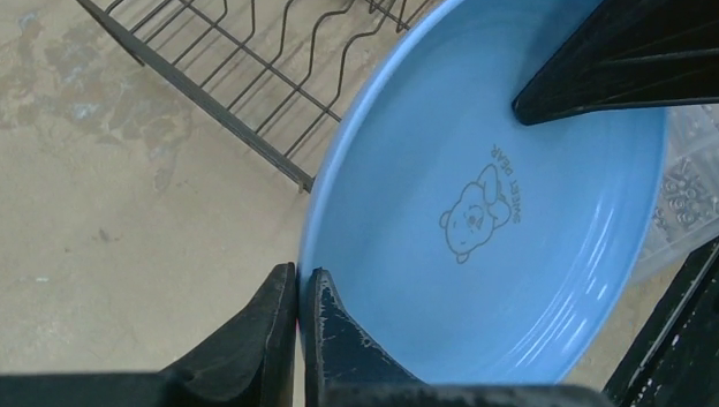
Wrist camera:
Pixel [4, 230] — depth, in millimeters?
358
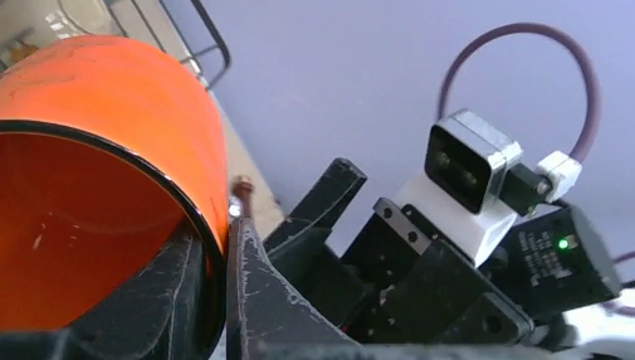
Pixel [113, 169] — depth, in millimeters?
170
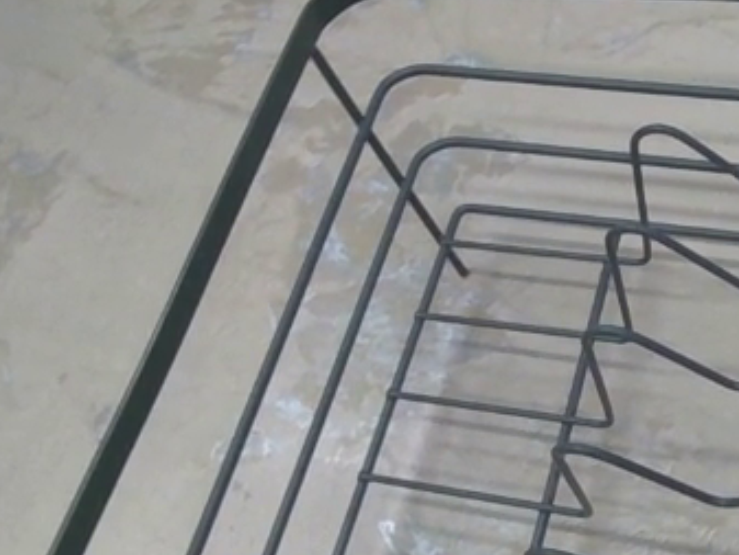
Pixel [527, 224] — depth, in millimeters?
366
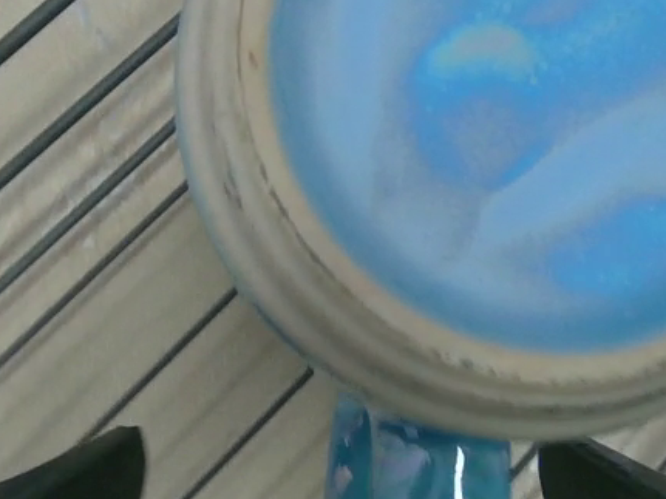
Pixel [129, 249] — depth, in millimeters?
206
